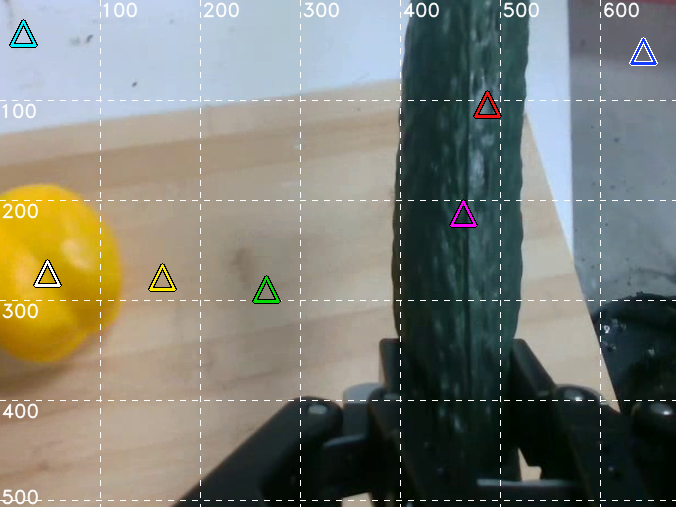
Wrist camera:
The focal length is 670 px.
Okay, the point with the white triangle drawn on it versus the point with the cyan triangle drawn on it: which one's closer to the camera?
point with the white triangle drawn on it

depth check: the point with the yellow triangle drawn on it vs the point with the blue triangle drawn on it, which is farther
point with the blue triangle drawn on it

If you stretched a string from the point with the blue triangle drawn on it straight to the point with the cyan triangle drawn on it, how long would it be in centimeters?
109.9

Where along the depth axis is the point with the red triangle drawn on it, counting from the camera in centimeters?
15.6

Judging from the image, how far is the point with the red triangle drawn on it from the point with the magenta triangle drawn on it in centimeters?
2.6

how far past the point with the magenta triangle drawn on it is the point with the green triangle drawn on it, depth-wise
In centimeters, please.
21.7

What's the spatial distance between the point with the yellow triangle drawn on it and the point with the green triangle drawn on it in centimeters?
5.7

